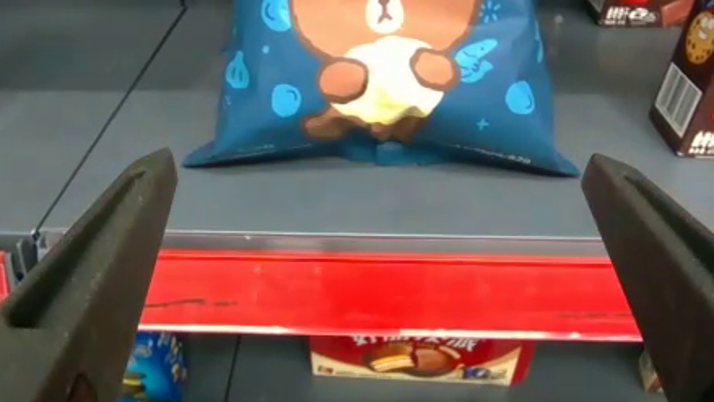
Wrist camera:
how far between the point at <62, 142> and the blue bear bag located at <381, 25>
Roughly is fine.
approx. 0.20 meters
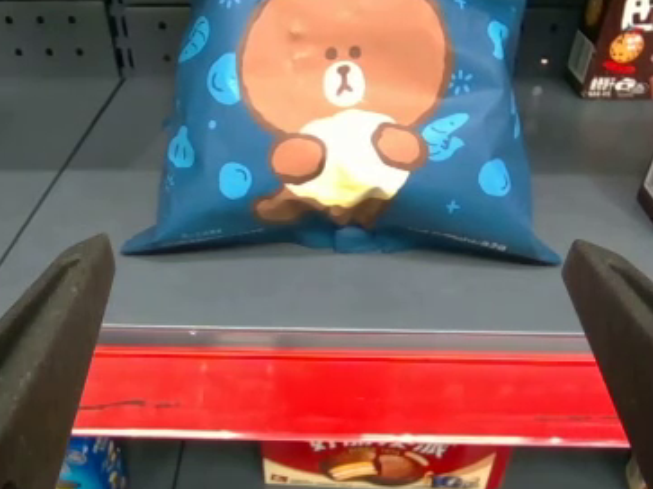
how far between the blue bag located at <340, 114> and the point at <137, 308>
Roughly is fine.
approx. 0.12 meters
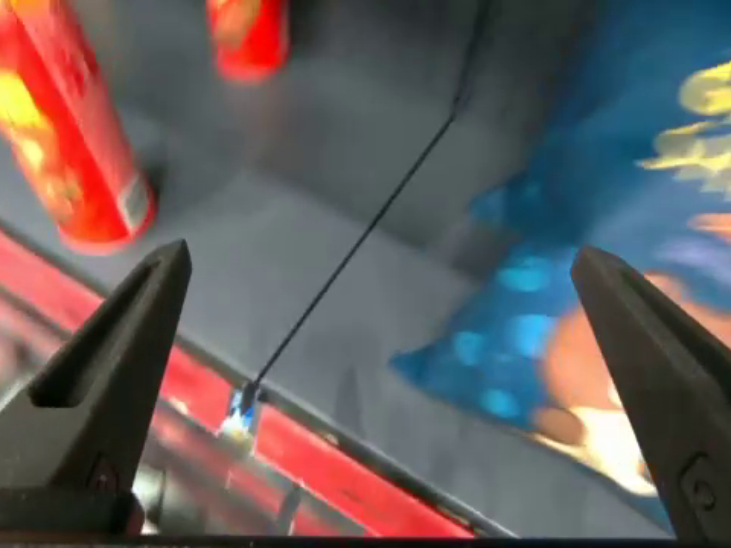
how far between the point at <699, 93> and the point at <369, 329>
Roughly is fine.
approx. 0.20 meters
